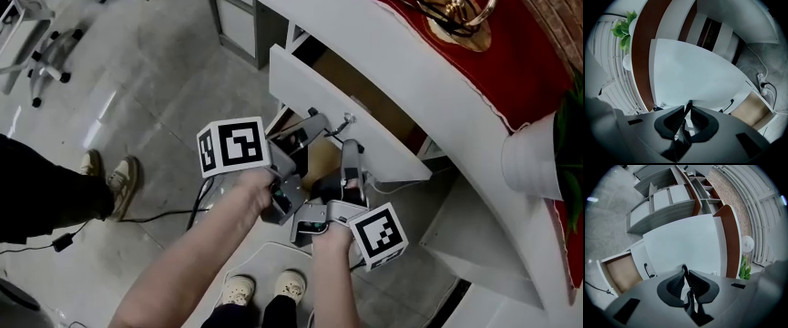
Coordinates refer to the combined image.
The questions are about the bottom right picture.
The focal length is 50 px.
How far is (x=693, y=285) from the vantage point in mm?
87

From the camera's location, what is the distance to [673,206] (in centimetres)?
27.1

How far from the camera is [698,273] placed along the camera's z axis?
83 mm

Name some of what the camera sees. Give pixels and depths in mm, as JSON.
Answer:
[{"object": "thin black handle", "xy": [684, 268], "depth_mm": 106}]

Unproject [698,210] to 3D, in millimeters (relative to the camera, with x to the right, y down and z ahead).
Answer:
(84, -253, 285)

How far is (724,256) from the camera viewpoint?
0.536ft

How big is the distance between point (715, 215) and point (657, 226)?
0.598 m

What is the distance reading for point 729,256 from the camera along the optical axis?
0.148 m

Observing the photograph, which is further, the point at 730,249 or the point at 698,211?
the point at 698,211

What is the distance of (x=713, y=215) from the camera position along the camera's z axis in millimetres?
182

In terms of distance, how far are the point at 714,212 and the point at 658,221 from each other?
31.83 inches

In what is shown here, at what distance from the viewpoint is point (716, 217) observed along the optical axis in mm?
146

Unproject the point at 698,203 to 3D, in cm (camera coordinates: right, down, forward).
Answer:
(7.8, -26.9, 23.2)

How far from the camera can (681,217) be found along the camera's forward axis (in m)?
0.473

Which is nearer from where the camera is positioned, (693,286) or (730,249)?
(693,286)

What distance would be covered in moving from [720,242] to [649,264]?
12.01 inches

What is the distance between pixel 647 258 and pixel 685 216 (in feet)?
1.708

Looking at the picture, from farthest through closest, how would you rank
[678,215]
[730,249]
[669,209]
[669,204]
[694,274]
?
[678,215] → [669,209] → [669,204] → [730,249] → [694,274]
